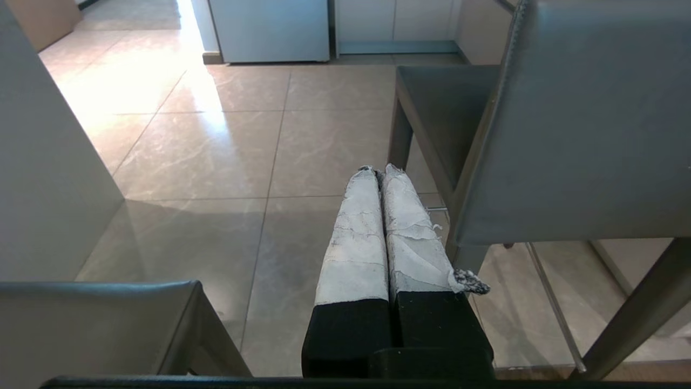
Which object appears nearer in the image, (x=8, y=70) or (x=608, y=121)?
(x=608, y=121)

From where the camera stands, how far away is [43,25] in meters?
2.262

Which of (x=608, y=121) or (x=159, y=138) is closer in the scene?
(x=608, y=121)

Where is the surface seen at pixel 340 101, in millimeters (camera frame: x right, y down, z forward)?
(-31, -506, 1832)

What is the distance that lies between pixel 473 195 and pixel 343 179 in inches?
39.91

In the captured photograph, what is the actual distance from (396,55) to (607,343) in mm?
1916

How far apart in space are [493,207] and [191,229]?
1.050m

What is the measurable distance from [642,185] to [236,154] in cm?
138.1

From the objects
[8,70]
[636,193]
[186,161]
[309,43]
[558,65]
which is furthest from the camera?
[309,43]

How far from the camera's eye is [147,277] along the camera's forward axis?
40.56 inches

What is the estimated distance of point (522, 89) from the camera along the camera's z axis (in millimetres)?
291

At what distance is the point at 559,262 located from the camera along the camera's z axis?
107.7cm

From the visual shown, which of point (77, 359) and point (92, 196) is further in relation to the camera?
point (92, 196)

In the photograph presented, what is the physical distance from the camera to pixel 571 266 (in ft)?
3.498

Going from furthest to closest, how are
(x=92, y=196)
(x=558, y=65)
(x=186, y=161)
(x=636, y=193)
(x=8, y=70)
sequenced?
(x=186, y=161) → (x=92, y=196) → (x=8, y=70) → (x=636, y=193) → (x=558, y=65)

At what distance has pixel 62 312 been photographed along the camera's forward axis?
31.0 centimetres

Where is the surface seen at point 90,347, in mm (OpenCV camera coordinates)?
(-214, 125, 287)

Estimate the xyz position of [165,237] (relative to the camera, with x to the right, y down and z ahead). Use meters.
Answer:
(-0.597, 0.132, 1.142)

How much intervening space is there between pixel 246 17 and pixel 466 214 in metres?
1.918

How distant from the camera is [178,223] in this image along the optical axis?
1187mm

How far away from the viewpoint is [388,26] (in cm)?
204.4

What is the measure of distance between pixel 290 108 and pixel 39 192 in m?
1.105

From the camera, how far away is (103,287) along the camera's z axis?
332 mm
